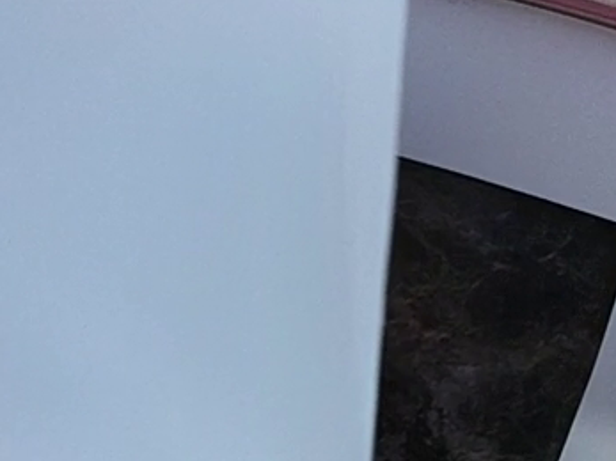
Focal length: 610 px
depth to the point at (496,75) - 157 millimetres
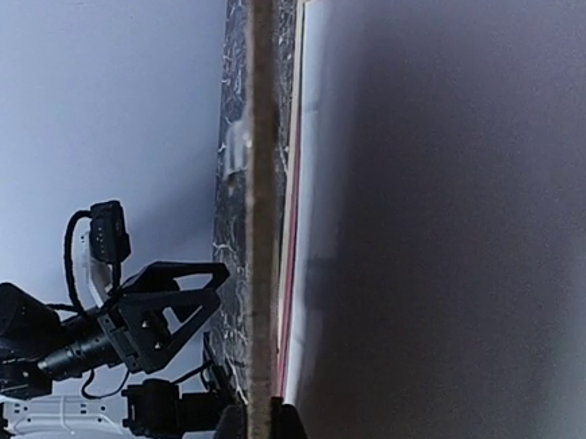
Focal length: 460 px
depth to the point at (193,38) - 777 millimetres
